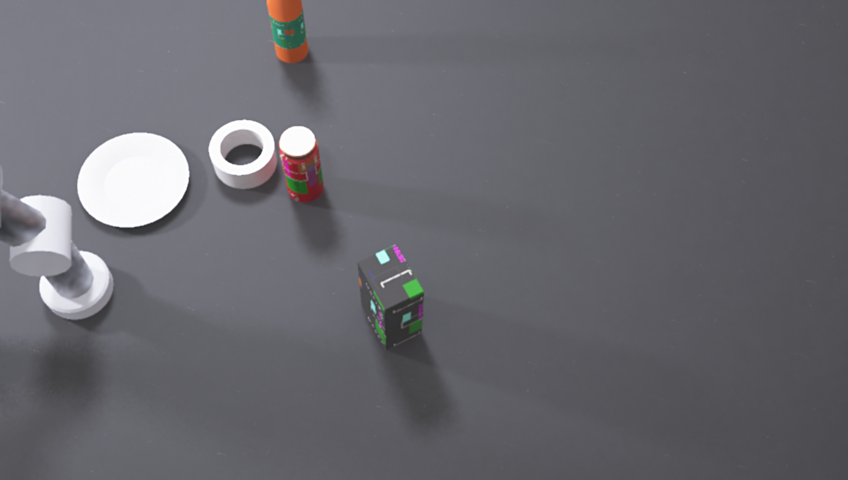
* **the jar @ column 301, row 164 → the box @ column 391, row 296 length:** 0.29 metres
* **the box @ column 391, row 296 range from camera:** 1.37 metres
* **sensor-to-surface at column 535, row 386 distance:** 1.48 metres
